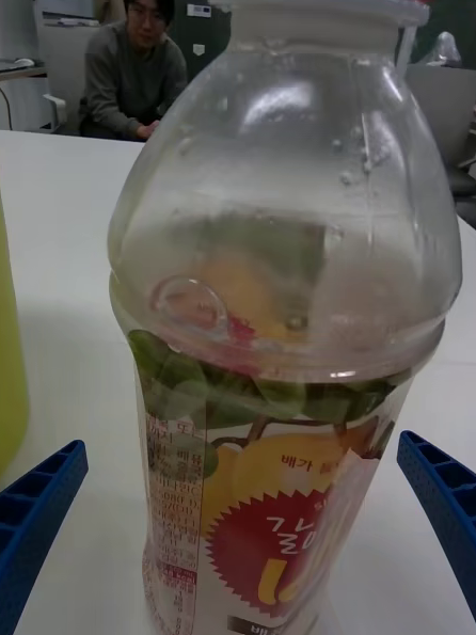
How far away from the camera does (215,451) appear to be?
7.7 cm

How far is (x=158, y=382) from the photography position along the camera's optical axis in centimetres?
7.2

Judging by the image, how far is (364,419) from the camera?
0.070 metres

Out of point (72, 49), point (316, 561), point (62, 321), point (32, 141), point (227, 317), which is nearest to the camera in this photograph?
point (227, 317)

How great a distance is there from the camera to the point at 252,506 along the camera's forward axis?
0.083 metres

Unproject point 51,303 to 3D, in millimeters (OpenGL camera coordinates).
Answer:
(-145, 11, -327)

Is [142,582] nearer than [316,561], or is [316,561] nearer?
[316,561]

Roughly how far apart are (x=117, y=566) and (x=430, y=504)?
12.5 centimetres

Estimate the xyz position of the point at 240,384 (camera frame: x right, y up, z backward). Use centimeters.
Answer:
(0.0, -1.0, -6.4)

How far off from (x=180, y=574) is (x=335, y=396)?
7.5 centimetres

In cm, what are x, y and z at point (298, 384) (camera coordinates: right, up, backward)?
(0.9, -1.0, -6.2)

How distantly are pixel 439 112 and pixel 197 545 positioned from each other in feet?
9.076

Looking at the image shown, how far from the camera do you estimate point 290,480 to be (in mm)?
77

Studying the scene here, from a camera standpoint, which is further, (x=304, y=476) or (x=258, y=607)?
(x=258, y=607)

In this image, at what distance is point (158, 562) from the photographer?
0.110m

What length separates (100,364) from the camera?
27.2cm

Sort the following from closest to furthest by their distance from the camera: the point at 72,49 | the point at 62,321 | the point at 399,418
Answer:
the point at 399,418, the point at 62,321, the point at 72,49

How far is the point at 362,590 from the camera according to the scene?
0.539ft

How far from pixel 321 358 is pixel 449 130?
9.261ft

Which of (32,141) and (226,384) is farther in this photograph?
(32,141)

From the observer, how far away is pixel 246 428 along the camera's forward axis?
0.232 ft

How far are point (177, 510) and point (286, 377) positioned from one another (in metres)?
0.049
